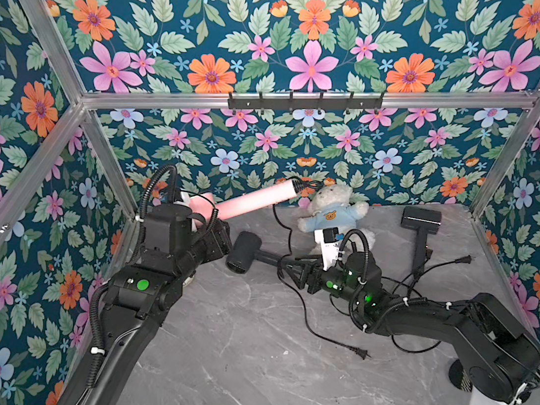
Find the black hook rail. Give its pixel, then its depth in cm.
(262, 103), 94.1 cm
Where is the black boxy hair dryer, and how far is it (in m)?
(426, 220), 1.122 m
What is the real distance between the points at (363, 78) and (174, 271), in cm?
69.9
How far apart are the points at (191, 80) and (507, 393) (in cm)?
92.5
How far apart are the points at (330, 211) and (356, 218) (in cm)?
8.2
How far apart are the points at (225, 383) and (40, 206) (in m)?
0.60
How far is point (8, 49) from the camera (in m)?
0.73
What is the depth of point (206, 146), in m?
1.08
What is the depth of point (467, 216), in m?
1.23
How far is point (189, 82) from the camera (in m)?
0.93
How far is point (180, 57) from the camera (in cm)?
87.8
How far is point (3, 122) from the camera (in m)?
0.72
